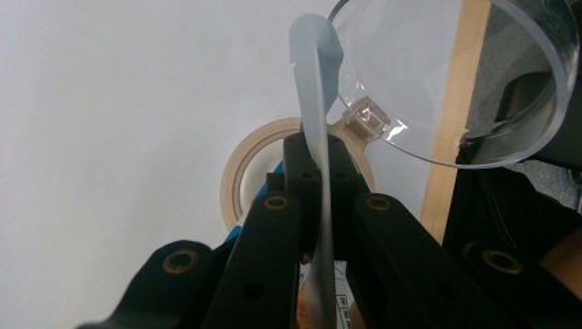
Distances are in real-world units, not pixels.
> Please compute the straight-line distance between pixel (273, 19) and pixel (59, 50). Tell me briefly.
About 17.2 centimetres, straight-line.
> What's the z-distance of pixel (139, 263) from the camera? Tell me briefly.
Its depth is about 23.2 centimetres.
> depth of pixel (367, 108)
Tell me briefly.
Roughly 13.7 centimetres.
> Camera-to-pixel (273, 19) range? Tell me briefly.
Around 25.0 centimetres.
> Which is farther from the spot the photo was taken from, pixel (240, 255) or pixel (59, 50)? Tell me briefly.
Pixel (59, 50) is further.
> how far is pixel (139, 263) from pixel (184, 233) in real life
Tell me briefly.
They're about 4.2 centimetres apart.
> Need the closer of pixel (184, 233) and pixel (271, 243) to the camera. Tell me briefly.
It's pixel (271, 243).
